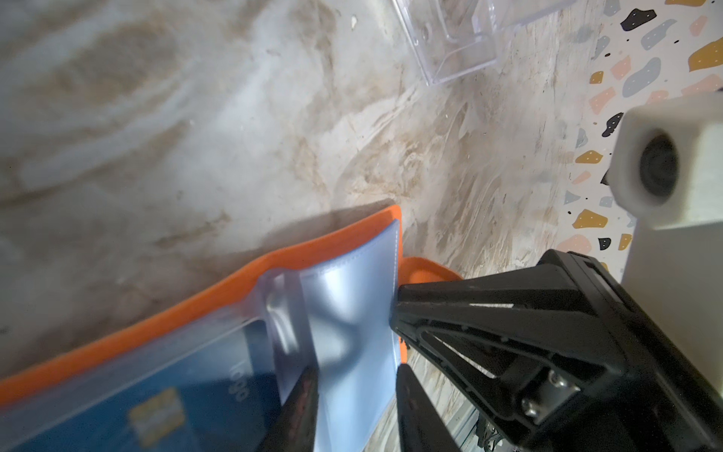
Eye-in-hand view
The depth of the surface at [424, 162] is 13.9 cm.
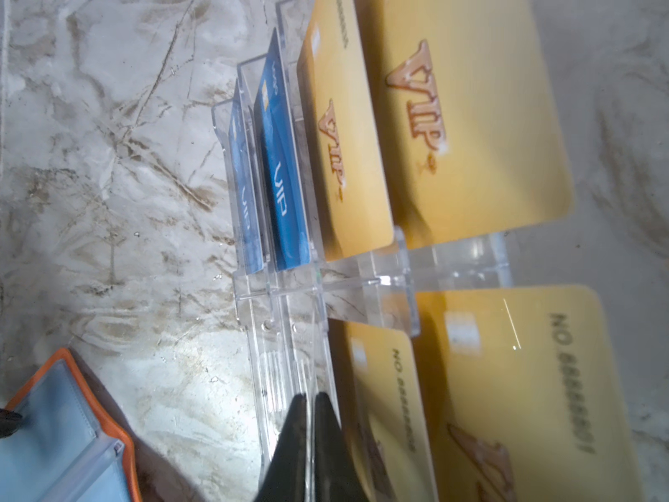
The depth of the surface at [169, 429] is 17.0 cm.
